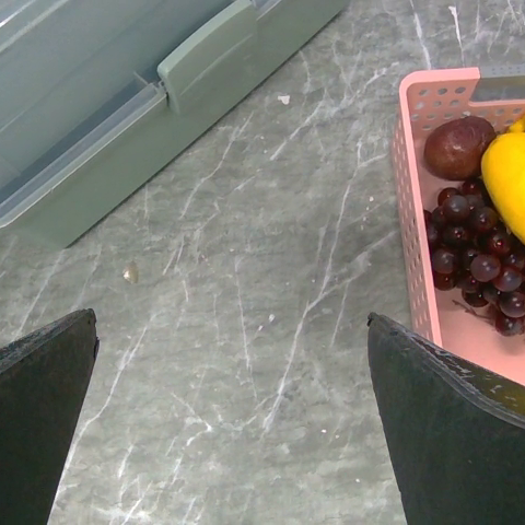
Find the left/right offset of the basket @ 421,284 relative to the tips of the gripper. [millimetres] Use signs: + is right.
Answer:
+131
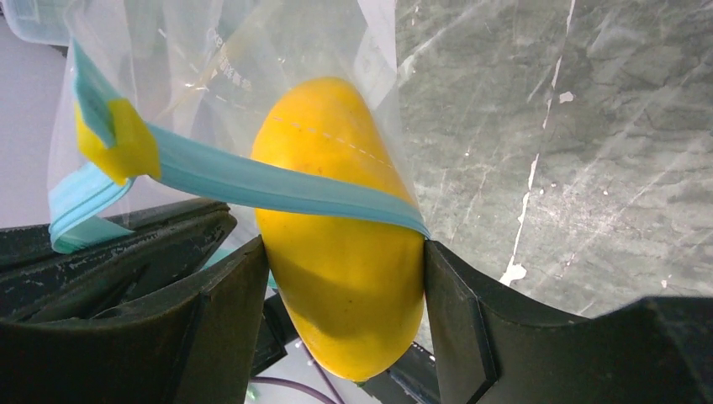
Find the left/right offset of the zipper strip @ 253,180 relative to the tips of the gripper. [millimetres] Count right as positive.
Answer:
-25
